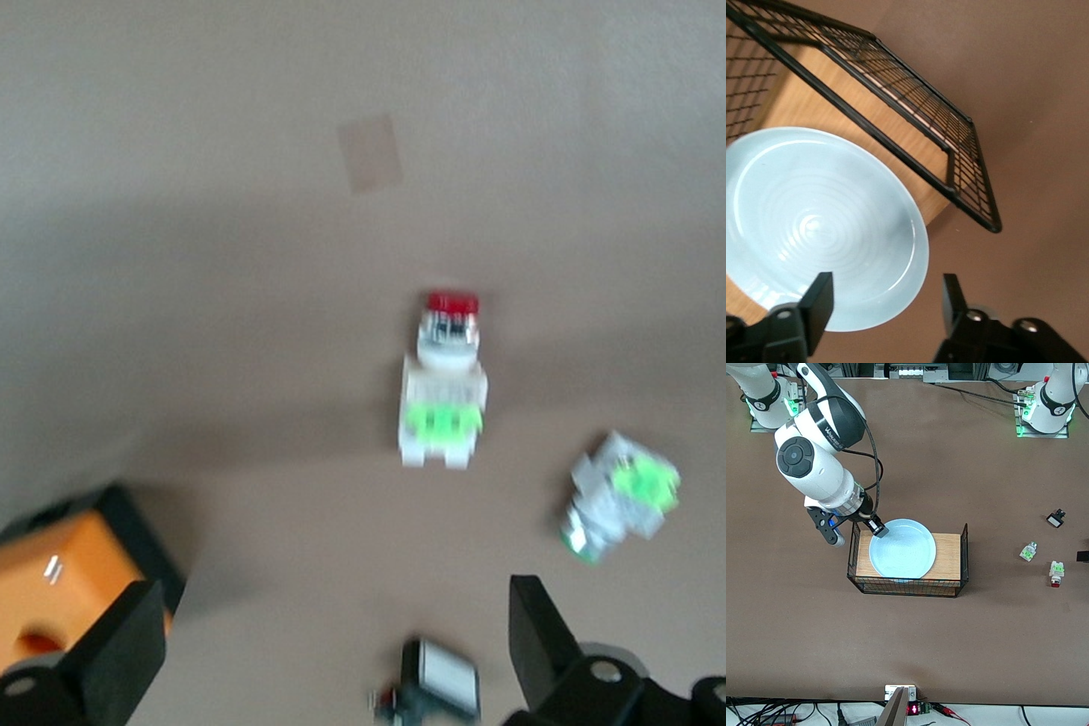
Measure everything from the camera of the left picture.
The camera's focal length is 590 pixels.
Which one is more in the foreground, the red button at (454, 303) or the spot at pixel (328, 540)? the red button at (454, 303)
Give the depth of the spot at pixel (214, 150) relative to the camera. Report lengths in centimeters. about 25.5 cm
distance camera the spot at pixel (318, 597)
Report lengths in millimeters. about 336 mm
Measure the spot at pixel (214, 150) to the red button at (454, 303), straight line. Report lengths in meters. about 0.124 m
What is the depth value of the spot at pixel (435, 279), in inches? about 10.8 in
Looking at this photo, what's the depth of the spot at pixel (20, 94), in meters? about 0.247 m
